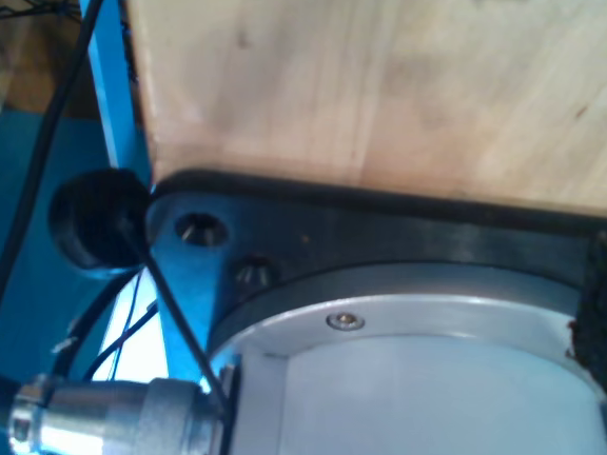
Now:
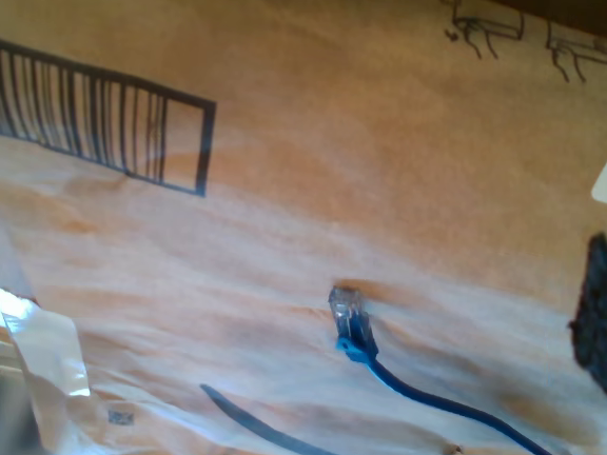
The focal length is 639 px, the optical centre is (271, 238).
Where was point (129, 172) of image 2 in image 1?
out of view
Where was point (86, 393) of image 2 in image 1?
out of view
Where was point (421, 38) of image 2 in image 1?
out of view
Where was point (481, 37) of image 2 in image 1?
out of view
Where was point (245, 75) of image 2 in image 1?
out of view
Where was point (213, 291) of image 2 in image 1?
out of view
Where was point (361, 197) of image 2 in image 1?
out of view
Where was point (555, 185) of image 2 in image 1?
out of view
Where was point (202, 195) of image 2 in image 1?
out of view
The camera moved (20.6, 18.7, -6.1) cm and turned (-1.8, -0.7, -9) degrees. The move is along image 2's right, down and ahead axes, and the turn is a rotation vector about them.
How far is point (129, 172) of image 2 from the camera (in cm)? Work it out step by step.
Same point in image 1: out of view, so can't triangulate
Estimated depth: about 19.9 cm
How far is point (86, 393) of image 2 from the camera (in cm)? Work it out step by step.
Same point in image 1: out of view, so can't triangulate
Estimated depth: about 46.6 cm
